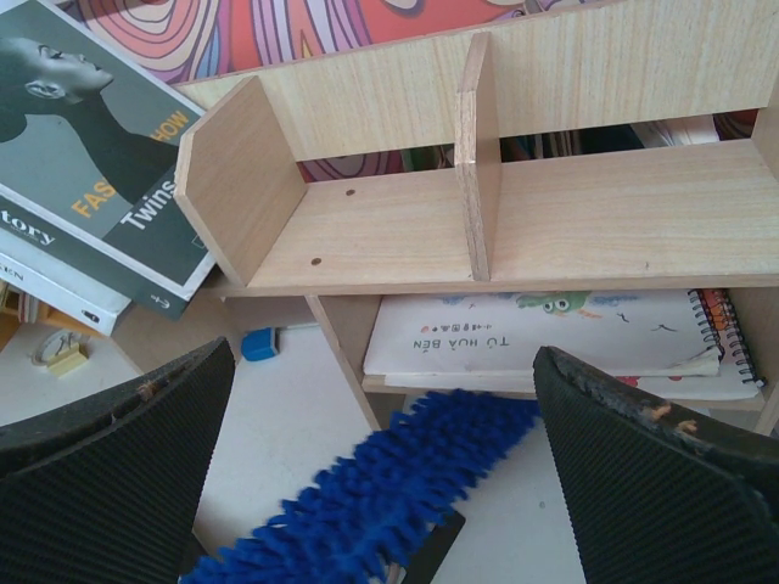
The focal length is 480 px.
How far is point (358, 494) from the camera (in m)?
0.344
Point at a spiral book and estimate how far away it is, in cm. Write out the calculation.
Position in the image: (480, 341)
Edges: (370, 346), (716, 336)
Size in the image = √((716 − 370)² + (346 − 336)²) = 346 px
Physical size ≈ 28.2 cm
Depth = focal length × physical size ÷ size in the image = 480 × 28.2 ÷ 346 = 39.1 cm
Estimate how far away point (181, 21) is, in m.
0.640
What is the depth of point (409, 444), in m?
0.372
